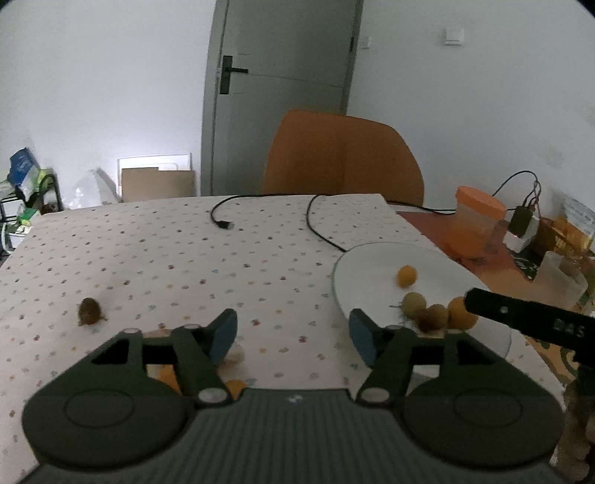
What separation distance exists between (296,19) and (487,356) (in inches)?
68.81

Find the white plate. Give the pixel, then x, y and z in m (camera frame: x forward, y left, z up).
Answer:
[366, 263], at (0.307, -0.080, -0.015)

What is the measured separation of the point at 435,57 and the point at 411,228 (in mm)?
930

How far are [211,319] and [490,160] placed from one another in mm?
955

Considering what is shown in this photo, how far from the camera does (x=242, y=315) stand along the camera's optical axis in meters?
0.25

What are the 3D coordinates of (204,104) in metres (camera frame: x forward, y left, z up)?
(1.313, 0.499, 0.795)

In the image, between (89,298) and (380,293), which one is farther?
(380,293)

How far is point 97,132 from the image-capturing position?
3.890ft

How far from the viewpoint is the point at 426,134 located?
3.299 ft

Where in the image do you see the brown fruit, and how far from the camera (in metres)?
(431, 317), 0.250 metres

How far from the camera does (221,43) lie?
1.15 metres

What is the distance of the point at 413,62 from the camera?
3.181 feet

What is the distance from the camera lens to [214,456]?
39mm

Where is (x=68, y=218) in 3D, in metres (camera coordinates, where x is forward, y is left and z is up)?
(0.348, 0.383, 0.052)

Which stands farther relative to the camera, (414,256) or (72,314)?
(414,256)

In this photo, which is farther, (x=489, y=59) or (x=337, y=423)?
(x=489, y=59)

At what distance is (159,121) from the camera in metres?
1.30

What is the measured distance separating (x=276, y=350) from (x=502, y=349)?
21.3cm

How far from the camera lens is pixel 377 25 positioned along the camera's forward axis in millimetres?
1121
